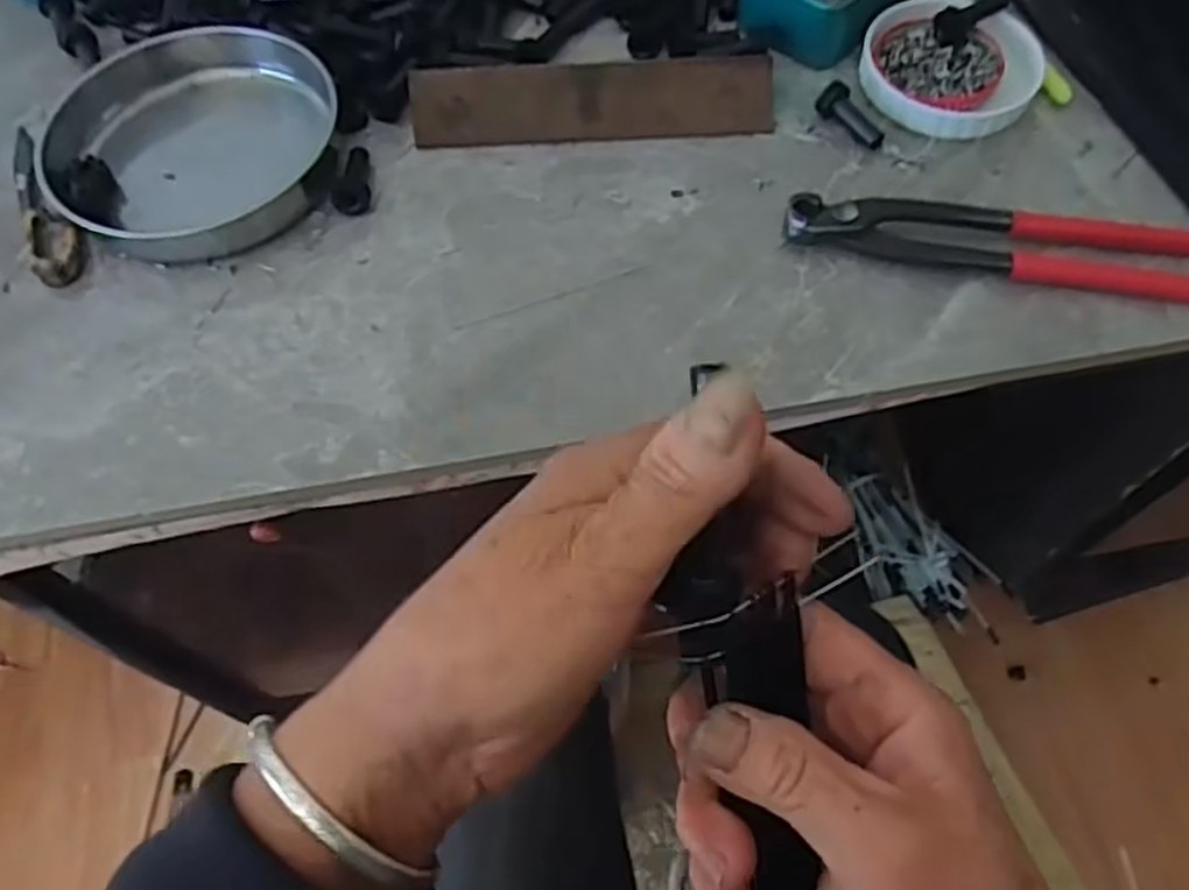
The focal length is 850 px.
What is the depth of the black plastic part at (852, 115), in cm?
43.3
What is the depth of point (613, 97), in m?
0.427
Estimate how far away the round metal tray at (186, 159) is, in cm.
42.0
